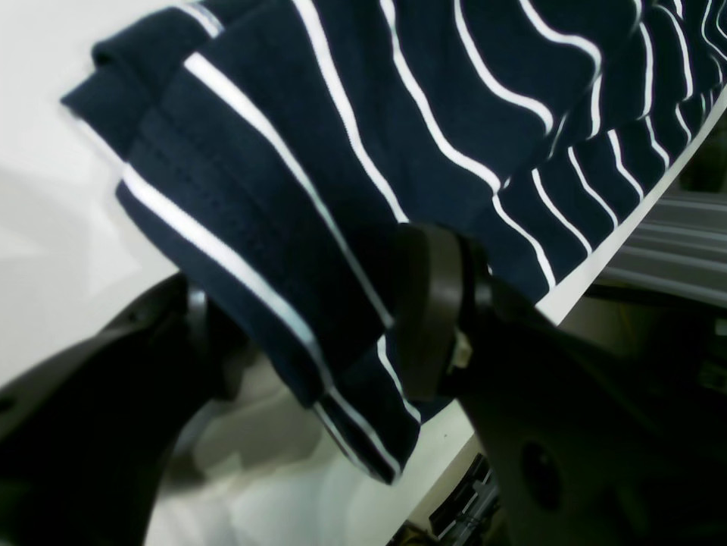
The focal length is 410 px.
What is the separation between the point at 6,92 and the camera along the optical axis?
0.097 meters

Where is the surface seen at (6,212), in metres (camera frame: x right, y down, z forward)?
(-0.094, -0.016, 0.101)

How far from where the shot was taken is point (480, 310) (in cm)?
8.3

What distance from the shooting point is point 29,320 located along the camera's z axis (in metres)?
0.105

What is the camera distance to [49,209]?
0.106 metres

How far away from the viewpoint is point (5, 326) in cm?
10.3

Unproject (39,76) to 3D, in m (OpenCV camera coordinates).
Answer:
(-0.085, -0.052, 0.101)

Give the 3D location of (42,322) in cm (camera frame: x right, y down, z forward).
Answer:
(-8.7, 1.4, 10.5)

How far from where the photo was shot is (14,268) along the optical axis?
103 mm

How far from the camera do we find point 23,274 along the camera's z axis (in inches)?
4.12

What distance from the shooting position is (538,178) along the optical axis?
0.186 meters

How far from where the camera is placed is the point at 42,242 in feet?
0.348
